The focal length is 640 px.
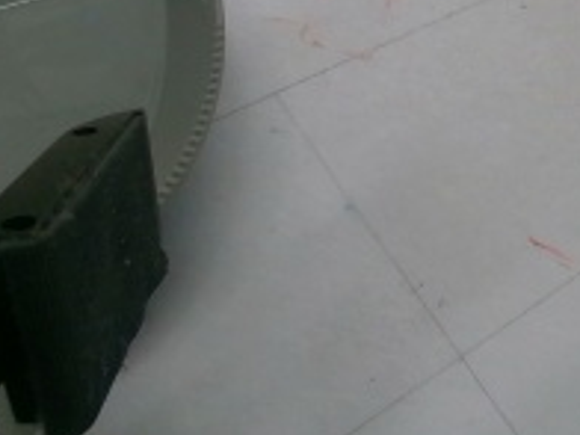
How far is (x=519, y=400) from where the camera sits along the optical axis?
155 millimetres

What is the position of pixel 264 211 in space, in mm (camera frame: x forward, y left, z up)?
(177, 6, 2)

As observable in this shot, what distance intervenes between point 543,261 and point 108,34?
5.69 inches

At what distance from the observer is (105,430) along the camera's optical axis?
15.0cm

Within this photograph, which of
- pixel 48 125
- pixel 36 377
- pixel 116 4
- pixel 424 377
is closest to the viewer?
pixel 36 377

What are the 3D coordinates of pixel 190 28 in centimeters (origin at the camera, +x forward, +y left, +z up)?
(19.3, 2.9, 5.6)

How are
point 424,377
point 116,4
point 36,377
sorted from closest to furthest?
point 36,377
point 424,377
point 116,4

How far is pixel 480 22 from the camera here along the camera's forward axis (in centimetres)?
20.9

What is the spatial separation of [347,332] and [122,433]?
5.7 cm

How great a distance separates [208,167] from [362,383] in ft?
0.238

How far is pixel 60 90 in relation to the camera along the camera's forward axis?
0.623 feet

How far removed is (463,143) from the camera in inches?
7.40

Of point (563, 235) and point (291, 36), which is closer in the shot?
point (563, 235)

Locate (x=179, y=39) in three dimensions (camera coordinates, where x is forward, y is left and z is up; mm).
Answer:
(196, 33, 53)

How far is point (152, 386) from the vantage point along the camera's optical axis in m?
0.155

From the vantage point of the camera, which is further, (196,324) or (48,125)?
(48,125)

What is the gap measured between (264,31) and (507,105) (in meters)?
0.080

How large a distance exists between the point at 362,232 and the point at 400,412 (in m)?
0.049

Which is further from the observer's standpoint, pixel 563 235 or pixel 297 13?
pixel 297 13

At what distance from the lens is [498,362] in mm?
159

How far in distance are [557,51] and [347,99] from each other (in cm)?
7.5

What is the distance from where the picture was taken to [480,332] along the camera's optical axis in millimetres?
163

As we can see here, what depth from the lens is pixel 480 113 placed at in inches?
7.60
